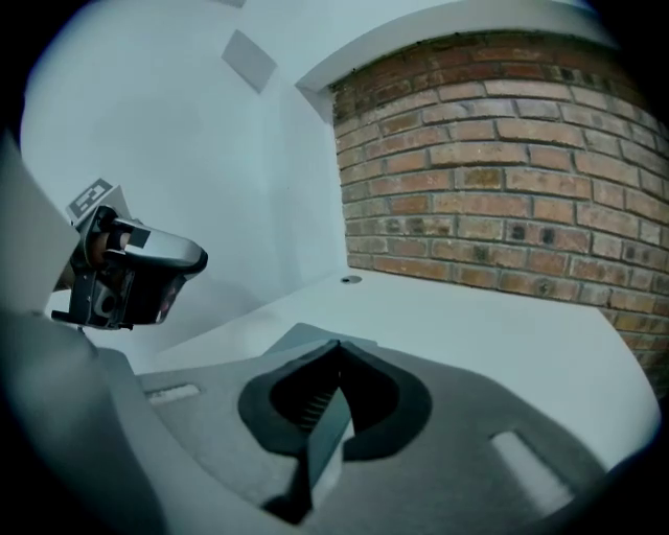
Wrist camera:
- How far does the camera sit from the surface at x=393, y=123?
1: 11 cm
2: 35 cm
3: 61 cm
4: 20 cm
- 2
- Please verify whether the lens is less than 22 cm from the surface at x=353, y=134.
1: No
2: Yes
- 1
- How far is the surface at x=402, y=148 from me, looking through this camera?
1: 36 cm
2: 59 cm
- 1
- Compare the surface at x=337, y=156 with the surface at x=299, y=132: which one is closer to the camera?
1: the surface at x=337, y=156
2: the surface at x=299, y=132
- 2
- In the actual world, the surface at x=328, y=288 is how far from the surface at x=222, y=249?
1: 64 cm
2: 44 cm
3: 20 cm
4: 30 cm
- 4
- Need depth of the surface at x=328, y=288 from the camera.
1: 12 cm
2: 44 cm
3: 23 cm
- 2
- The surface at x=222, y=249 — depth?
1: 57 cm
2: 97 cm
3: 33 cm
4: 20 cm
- 3
